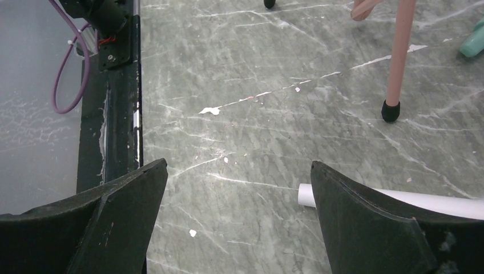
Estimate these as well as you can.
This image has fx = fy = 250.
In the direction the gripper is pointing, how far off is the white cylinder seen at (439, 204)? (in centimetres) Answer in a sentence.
The axial distance from the jaws to the white cylinder seen at (439, 204) is 2 centimetres.
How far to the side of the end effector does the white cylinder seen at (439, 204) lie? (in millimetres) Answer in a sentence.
Laterally, the white cylinder seen at (439, 204) lies away from the gripper tips by 195 millimetres right.
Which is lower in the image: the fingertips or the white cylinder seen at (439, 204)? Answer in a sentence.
The white cylinder seen at (439, 204) is lower in the image.
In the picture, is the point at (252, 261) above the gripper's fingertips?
No.
